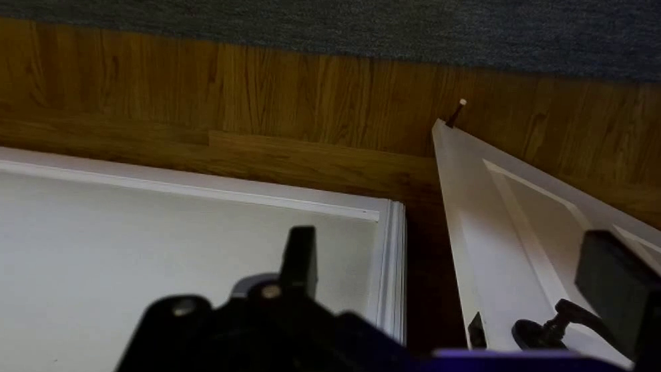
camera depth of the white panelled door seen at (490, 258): 0.64m
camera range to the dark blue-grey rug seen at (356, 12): 1.34m
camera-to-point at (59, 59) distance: 1.53m
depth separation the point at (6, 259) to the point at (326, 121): 0.44m
